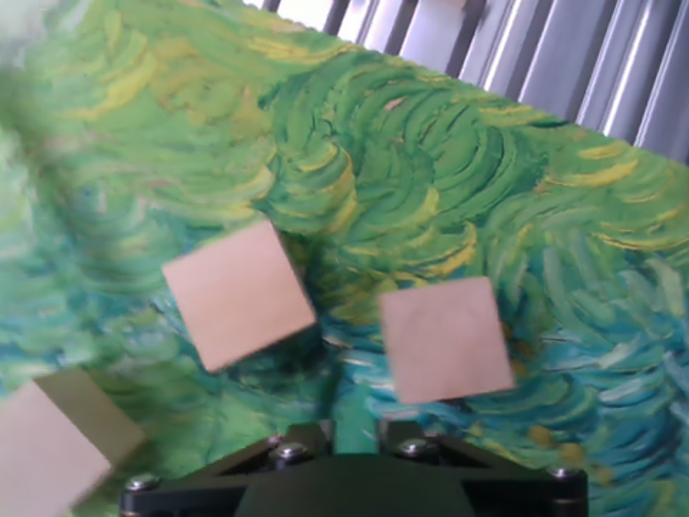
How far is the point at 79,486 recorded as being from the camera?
32.4 cm

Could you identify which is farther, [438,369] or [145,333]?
[145,333]

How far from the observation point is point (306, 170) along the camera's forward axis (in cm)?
39.2

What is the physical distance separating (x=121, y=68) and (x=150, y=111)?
31 millimetres

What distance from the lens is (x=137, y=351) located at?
1.259 feet

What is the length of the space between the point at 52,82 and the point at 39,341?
0.154 m

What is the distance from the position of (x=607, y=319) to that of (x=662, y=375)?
4.7cm

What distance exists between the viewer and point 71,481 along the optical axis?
0.324 metres

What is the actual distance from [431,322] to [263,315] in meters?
0.086

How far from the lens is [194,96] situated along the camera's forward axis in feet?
1.298

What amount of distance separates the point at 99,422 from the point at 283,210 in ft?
0.507

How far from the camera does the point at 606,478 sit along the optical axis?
387mm

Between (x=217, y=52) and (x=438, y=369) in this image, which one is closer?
(x=438, y=369)

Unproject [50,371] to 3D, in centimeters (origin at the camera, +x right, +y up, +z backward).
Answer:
(-17.0, -6.5, -38.4)

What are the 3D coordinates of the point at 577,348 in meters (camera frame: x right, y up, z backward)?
(0.142, -0.054, -0.391)

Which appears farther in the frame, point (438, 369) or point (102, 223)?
point (102, 223)

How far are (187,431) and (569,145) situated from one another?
28.7 cm

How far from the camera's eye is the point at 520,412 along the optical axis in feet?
1.273

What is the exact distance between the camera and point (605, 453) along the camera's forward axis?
388 mm

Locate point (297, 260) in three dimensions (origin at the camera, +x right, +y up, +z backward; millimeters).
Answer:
(-28, -1, -391)

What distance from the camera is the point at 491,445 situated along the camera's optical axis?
1.260 feet
